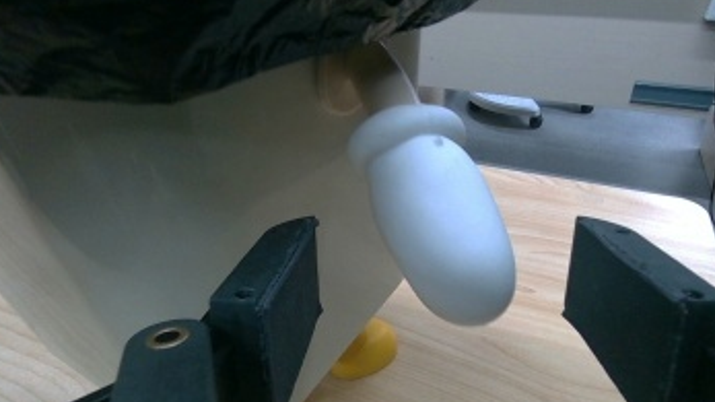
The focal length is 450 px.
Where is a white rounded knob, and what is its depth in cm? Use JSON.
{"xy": [433, 207], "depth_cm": 9.4}
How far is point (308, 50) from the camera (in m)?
0.087
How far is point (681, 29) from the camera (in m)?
1.169
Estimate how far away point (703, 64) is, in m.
1.191
